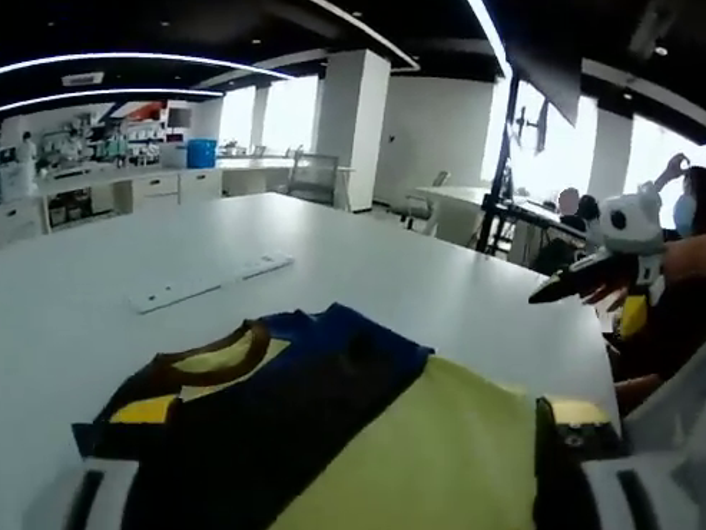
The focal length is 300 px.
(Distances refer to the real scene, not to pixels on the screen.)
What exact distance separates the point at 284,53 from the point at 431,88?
8.946 feet

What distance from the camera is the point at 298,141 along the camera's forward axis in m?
5.566

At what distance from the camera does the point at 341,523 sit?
14.4 centimetres

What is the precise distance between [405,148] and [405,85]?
122.8 cm

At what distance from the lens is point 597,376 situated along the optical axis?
0.302m

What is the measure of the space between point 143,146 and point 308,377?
6489 millimetres

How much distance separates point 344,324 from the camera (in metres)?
0.361

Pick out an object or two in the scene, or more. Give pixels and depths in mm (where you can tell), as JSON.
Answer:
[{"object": "seated person", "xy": [689, 227]}, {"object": "garment", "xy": [374, 484], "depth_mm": 176}, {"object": "white table", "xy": [17, 341]}]

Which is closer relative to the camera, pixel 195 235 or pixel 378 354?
pixel 378 354

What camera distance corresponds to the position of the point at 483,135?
4.295 meters

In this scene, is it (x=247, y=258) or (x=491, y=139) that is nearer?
(x=247, y=258)

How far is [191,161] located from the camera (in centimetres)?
230.2

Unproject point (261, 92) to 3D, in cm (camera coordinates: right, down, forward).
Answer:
(-203.9, -384.2, 571.1)

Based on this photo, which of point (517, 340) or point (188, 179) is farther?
point (188, 179)

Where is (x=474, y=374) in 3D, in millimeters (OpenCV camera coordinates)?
(131, 118, 292)

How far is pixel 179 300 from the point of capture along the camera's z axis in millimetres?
373

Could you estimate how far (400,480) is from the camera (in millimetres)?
180

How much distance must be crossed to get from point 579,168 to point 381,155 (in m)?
3.463
